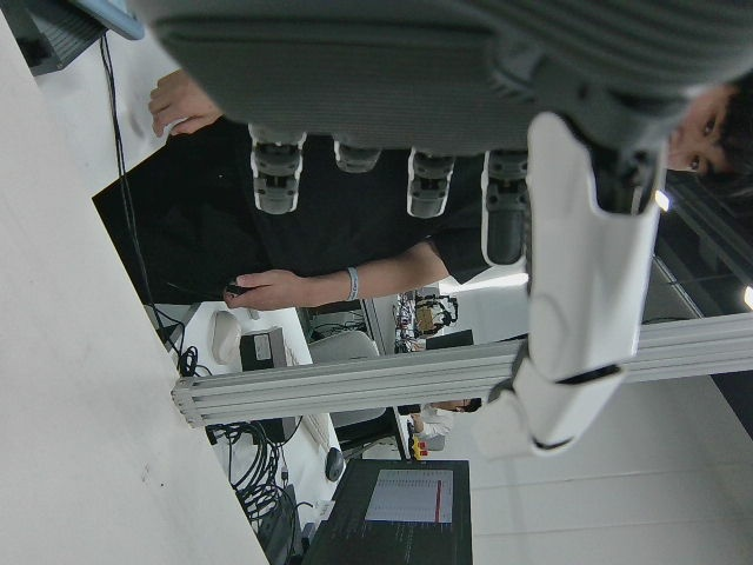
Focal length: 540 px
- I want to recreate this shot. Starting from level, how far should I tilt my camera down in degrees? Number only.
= 10
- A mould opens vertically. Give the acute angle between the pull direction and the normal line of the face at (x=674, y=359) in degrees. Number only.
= 89
